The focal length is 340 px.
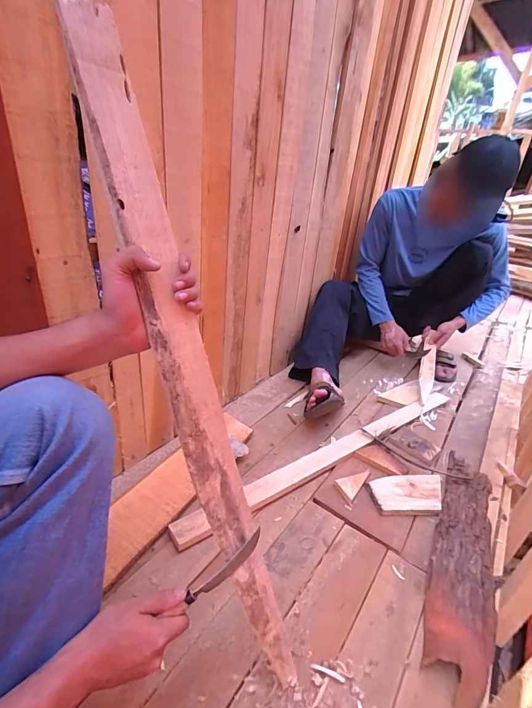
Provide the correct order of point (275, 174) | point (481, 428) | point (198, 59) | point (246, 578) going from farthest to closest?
1. point (481, 428)
2. point (275, 174)
3. point (198, 59)
4. point (246, 578)

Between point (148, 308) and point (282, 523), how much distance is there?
559 millimetres

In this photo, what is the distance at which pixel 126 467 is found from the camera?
0.779 metres

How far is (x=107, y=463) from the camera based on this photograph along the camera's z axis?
1.245ft

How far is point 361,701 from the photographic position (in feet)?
1.564

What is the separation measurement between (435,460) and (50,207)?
3.208 ft

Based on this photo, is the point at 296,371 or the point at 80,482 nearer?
the point at 80,482

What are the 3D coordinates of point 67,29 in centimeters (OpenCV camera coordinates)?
(-18.8, -30.8, 31.9)

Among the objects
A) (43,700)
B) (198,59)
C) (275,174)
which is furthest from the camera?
(275,174)

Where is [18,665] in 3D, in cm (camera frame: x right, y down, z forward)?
(-23.9, 30.0, 32.5)

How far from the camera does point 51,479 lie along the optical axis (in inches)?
12.93

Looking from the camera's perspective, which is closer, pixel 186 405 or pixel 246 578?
pixel 186 405

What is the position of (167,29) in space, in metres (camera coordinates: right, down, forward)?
(-0.158, -0.523, 0.547)

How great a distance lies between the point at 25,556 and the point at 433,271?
1414 mm

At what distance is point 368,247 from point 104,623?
1.317 m

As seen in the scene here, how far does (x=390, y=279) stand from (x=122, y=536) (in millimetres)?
1256

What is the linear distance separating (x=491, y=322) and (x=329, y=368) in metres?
1.297

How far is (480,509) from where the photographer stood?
753mm

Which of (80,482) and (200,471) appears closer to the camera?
(80,482)

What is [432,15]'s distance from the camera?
1.173 meters

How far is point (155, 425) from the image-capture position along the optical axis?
2.682 feet

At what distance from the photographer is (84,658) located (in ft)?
1.133

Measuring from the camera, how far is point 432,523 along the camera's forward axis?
74.1 cm
